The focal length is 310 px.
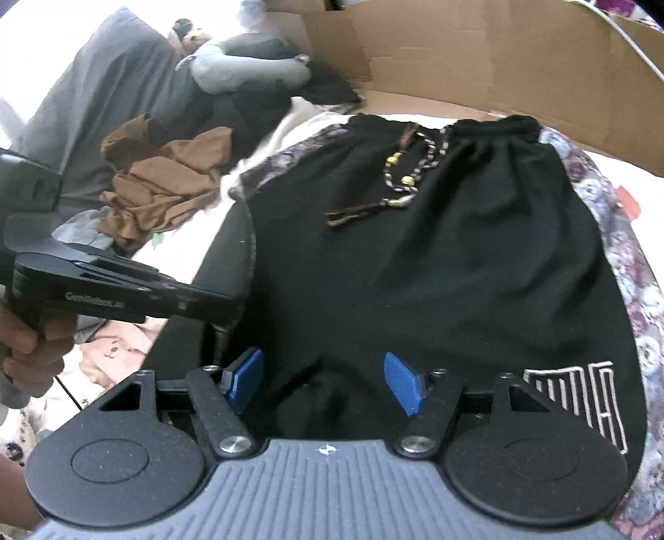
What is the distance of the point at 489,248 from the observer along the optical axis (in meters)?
0.242

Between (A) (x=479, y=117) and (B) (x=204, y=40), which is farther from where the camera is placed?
(B) (x=204, y=40)

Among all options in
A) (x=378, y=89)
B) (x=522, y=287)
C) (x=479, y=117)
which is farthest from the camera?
(x=378, y=89)

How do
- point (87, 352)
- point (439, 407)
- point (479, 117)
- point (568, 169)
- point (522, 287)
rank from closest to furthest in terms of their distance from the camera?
point (439, 407)
point (522, 287)
point (568, 169)
point (87, 352)
point (479, 117)

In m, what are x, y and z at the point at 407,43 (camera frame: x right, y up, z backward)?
(0.144, 0.446, -0.435)

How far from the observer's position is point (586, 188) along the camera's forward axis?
23.1 cm

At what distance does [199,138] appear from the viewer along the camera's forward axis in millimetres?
482

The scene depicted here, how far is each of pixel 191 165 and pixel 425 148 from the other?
1.285ft

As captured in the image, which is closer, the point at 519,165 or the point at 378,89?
the point at 519,165

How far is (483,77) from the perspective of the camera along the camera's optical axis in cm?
37.7

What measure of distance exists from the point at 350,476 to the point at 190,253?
0.416m

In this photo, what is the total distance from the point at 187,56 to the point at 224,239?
0.490 meters

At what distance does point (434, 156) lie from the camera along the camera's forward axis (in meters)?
0.316

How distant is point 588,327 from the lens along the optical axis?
0.170 meters

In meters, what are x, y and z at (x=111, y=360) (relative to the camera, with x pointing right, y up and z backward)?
(-0.301, -0.107, -0.335)

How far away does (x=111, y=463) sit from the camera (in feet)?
0.129

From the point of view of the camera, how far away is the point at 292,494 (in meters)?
0.042

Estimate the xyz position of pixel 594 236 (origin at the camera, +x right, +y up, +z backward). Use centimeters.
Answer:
(23.7, 4.1, -20.0)

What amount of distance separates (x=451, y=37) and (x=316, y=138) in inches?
11.74

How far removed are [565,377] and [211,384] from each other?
0.704 feet

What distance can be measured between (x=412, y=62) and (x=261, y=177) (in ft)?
1.223

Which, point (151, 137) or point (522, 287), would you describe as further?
point (151, 137)

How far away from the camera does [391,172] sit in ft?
1.119
